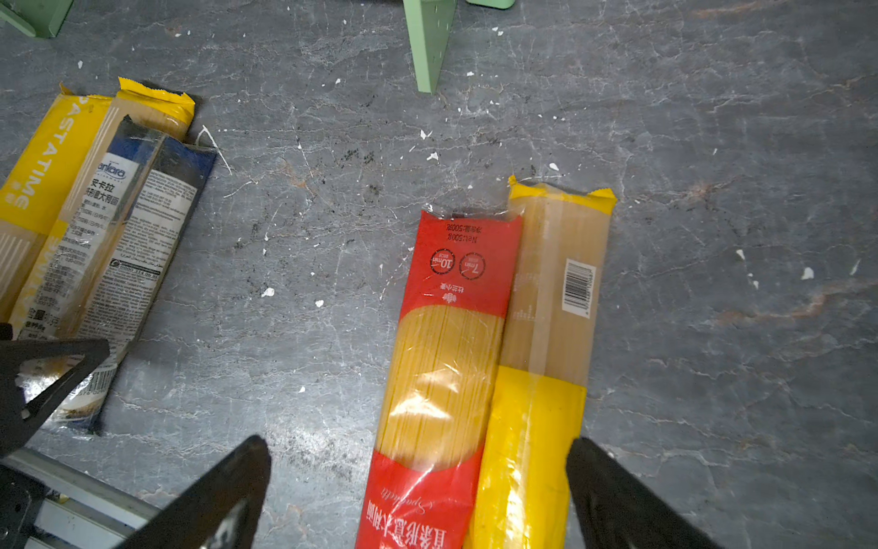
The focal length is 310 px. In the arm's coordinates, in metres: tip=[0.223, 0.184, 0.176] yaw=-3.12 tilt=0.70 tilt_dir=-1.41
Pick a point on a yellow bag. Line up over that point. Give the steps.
Yellow bag: pixel (541, 380)
Spot straight below the gripper: (445, 392)
Gap right in the image ≈ 0.067 m
Gap up in the image ≈ 0.011 m
Image right, in the arm's axes = (cos(yaw), sin(yaw)) = (cos(-3.12), sin(-3.12)) = (-1.000, -0.022)
Image up, in the arm's axes = (-sin(yaw), cos(yaw)) = (0.022, -1.000)
Move = gap right × image right + gap up × image up = 0.067 × (-1.000, -0.022) + 0.011 × (0.022, -1.000) = (-0.067, -0.012) m
New position = tip + move = (0.223, 0.184) + (-0.067, -0.012) = (0.156, 0.172) m
Length of the move = √((-0.067)² + (-0.012)²) = 0.068 m
Lined up before the move (within 0.02 m)? 0.068 ≥ 0.02, so no
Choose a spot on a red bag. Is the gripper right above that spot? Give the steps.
Red bag: pixel (446, 362)
Spot straight below the gripper: (445, 392)
Gap right in the image ≈ 0.001 m
Gap up in the image ≈ 0.021 m
Image right, in the arm's axes = (cos(yaw), sin(yaw)) = (cos(-3.12), sin(-3.12)) = (-1.000, -0.022)
Image up, in the arm's axes = (-sin(yaw), cos(yaw)) = (0.022, -1.000)
Move = gap right × image right + gap up × image up = 0.001 × (-1.000, -0.022) + 0.021 × (0.022, -1.000) = (-0.001, -0.021) m
New position = tip + move = (0.223, 0.184) + (-0.001, -0.021) = (0.222, 0.163) m
Length of the move = √((-0.001)² + (-0.021)²) = 0.021 m
Lined up (within 0.02 m)? 0.021 ≥ 0.02, so no
